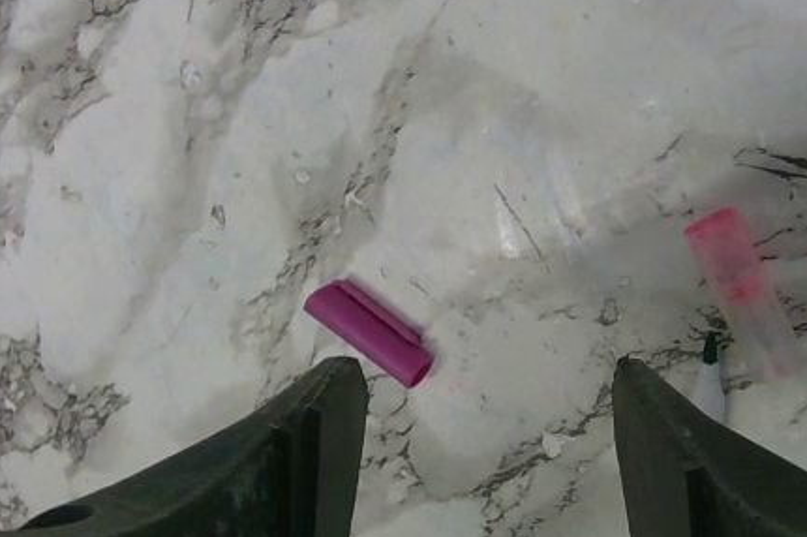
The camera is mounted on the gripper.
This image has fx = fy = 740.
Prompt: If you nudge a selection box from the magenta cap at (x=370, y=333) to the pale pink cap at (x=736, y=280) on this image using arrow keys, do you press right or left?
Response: right

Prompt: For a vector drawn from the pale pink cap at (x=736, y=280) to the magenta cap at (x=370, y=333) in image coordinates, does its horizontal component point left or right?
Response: left

